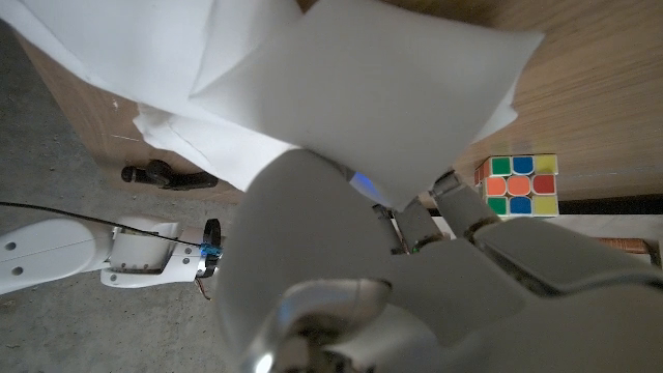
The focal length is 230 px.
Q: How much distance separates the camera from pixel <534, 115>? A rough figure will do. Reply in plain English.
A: Its depth is about 5 inches.
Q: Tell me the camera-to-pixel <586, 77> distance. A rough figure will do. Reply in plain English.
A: About 4 inches from the camera.
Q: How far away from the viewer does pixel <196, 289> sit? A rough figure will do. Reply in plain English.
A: That's 29 inches.
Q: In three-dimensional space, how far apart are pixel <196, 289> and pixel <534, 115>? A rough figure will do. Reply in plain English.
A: I'd say 34 inches.
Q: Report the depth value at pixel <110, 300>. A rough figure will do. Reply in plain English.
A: 24 inches or so.
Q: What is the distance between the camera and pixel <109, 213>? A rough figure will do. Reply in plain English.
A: It's 24 inches away.
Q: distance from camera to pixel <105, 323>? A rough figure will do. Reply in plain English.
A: Its depth is about 23 inches.
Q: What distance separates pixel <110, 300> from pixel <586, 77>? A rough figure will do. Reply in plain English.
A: My estimate is 36 inches.
